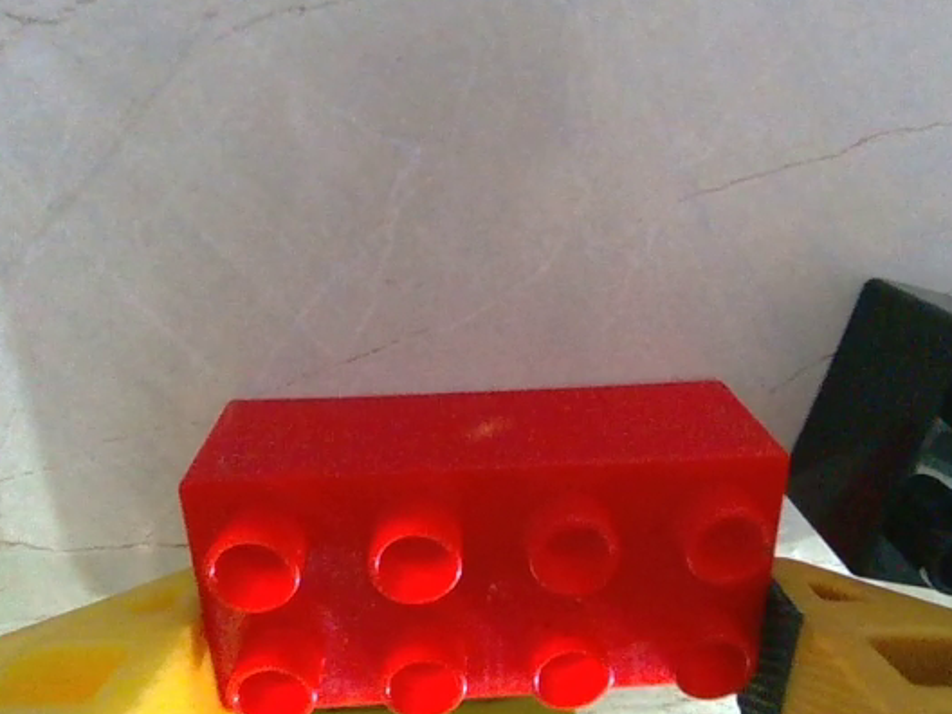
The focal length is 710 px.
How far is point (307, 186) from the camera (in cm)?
8.0
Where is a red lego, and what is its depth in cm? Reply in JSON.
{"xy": [413, 554], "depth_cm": 7.3}
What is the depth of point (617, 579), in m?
0.077
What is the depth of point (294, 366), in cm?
8.7
